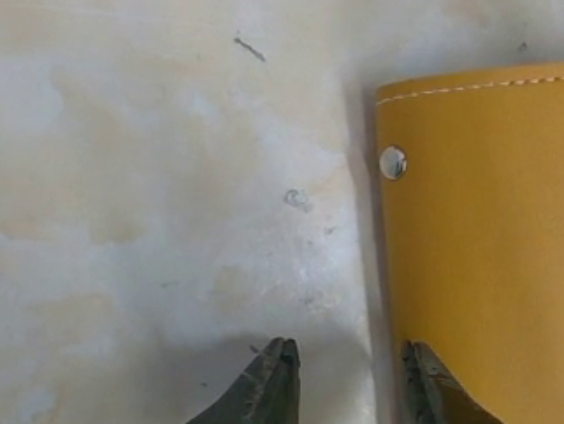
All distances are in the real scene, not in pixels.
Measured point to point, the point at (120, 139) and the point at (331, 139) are 4.3 cm apart.
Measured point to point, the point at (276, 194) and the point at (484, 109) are 4.5 cm apart.
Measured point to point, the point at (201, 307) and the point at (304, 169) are 3.5 cm apart.
